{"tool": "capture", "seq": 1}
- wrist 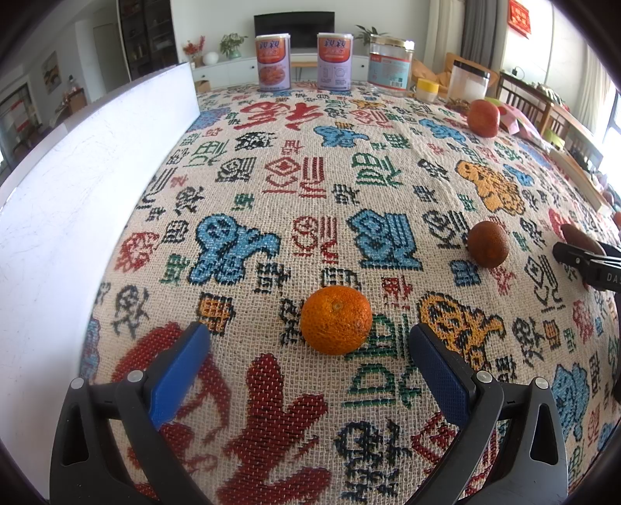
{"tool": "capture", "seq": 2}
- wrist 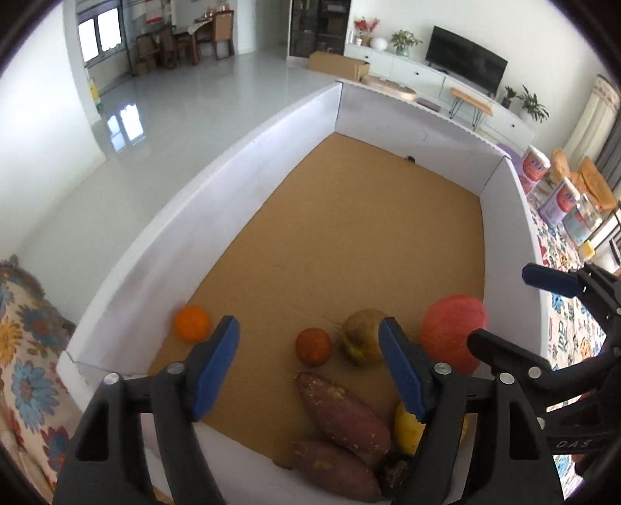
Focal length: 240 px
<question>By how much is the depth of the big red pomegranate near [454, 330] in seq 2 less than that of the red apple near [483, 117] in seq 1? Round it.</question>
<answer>12 cm.</answer>
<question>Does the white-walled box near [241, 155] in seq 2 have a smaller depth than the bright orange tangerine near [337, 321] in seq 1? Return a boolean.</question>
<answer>False</answer>
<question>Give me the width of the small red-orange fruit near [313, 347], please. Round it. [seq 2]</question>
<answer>3 cm.</answer>
